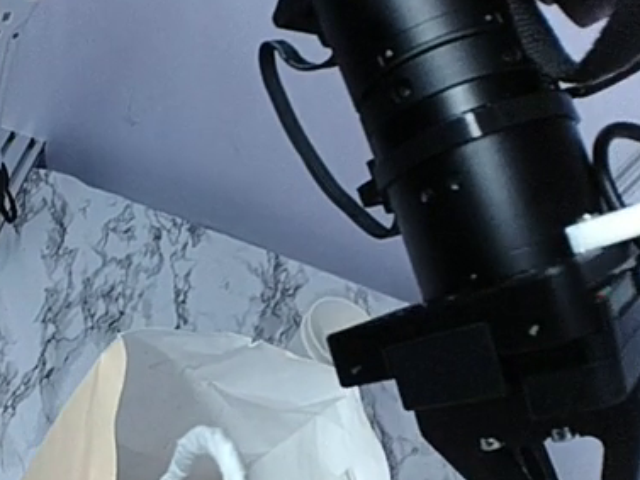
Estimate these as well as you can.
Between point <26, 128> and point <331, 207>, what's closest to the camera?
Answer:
point <26, 128>
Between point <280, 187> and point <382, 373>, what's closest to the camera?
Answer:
point <382, 373>
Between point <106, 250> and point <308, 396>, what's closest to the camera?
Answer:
point <308, 396>
